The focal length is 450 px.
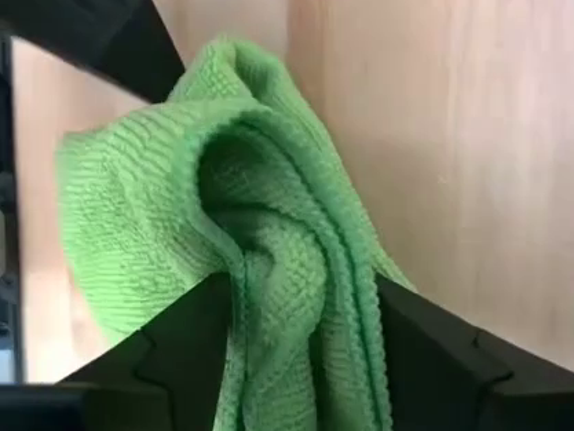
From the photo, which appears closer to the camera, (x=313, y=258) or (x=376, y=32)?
(x=313, y=258)

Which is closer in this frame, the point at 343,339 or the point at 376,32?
the point at 343,339

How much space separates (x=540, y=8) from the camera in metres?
0.104

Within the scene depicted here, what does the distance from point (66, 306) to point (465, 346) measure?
0.221 m

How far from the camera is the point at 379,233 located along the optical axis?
129 mm

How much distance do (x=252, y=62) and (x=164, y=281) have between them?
2.55 inches

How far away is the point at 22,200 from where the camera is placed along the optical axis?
254 mm

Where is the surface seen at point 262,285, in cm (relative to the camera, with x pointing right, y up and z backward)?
(-0.6, -1.7, -10.5)

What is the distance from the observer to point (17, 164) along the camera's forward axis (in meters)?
0.254

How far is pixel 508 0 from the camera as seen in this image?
10.7 cm

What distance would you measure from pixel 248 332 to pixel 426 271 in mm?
51

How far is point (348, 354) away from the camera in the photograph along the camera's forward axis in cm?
10.2

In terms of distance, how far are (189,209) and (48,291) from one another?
183 mm

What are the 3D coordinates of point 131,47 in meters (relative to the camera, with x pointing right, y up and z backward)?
(-0.047, 0.051, -0.132)

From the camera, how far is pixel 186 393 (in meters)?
0.064

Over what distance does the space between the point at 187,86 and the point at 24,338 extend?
226mm

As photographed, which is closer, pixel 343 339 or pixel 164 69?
pixel 343 339

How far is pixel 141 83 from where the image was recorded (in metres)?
0.138

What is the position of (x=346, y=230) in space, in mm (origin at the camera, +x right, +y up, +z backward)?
(14, -4, -105)

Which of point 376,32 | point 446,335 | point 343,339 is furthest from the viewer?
point 376,32

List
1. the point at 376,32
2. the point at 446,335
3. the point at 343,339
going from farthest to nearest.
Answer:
the point at 376,32 > the point at 343,339 > the point at 446,335

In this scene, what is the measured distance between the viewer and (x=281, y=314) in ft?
0.333
